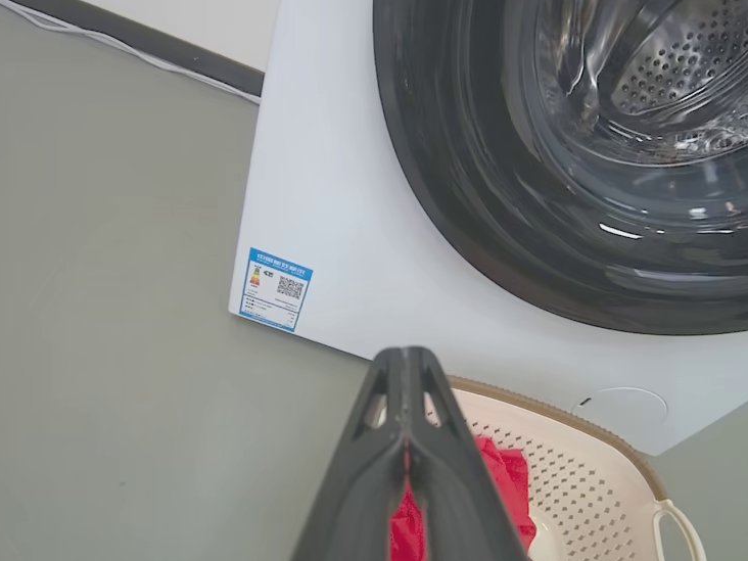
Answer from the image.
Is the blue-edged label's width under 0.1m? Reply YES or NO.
YES.
